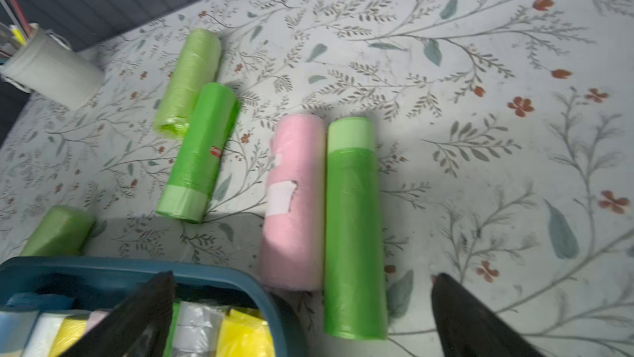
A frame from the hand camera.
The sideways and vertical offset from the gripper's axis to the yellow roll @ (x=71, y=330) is 8 inches to the left and 6 inches down.
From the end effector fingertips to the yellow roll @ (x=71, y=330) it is 10 inches.
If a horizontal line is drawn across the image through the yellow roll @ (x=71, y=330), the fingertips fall above it.
